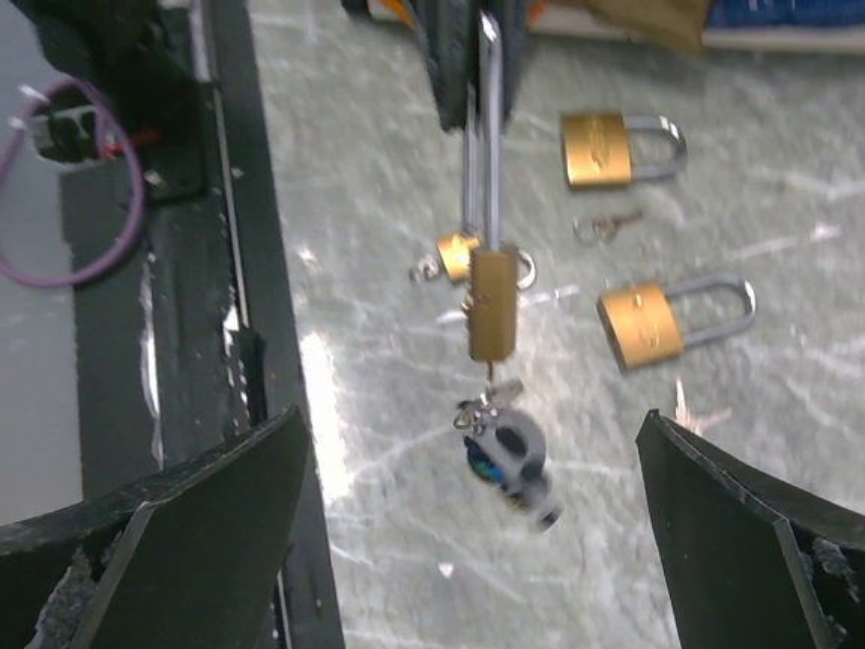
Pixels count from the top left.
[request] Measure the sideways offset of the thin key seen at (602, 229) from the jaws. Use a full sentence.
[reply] The sideways correction needed to align the end effector with the thin key seen at (602, 229) is 9.0 centimetres right.
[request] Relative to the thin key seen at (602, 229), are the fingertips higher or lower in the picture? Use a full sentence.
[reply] In the picture, the fingertips appear lower than the thin key seen at (602, 229).
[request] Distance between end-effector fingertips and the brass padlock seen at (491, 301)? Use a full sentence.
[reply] The distance separating the brass padlock seen at (491, 301) from the fingertips is 3.4 centimetres.
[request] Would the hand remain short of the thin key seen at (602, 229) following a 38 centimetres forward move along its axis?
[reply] Nope
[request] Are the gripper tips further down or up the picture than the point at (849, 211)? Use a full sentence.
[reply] In the picture, the gripper tips appear further down.
